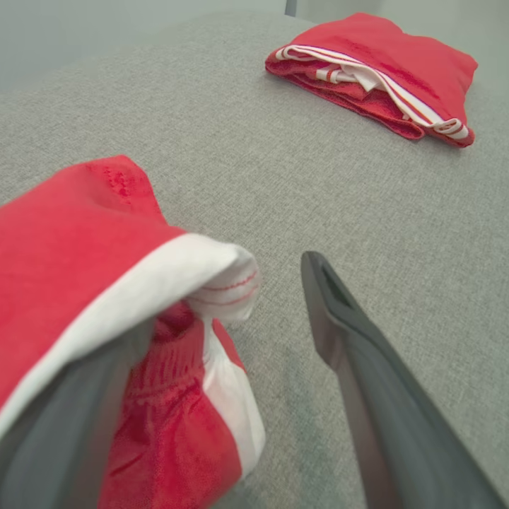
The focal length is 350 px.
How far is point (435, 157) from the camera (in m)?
0.247
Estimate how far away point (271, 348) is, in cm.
15.4
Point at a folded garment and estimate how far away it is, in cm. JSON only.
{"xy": [391, 64], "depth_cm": 26.3}
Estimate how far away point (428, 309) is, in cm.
17.5
